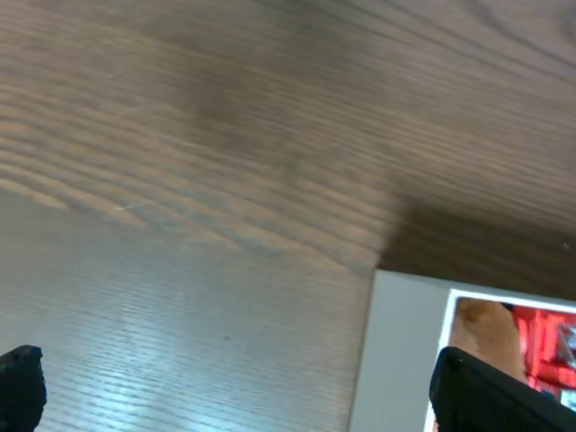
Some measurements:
Compared with the jaws, the red toy fire truck is off to the right.
Ignoring sideways offset, the red toy fire truck is ahead of the fingertips along the gripper's axis by 13.9 cm.
